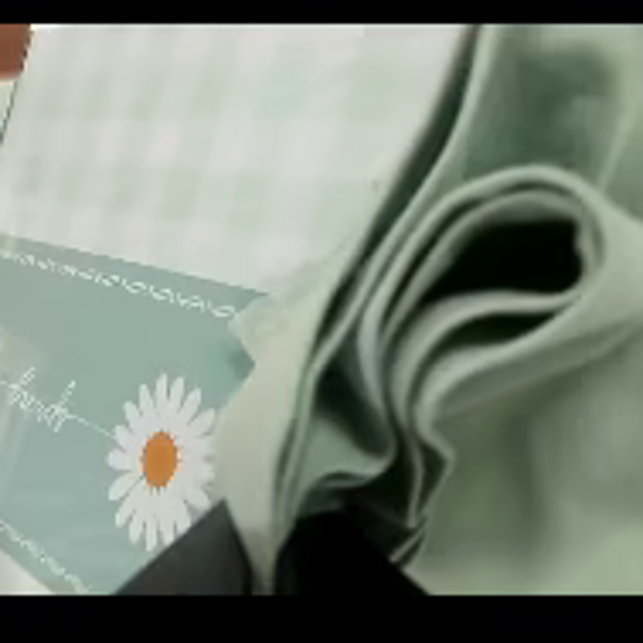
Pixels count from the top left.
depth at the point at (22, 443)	0.651 meters
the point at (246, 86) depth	0.566 meters
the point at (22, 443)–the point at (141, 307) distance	0.179 meters
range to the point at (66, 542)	0.582 meters
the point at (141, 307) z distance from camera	0.587 meters
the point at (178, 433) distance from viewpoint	0.529 meters
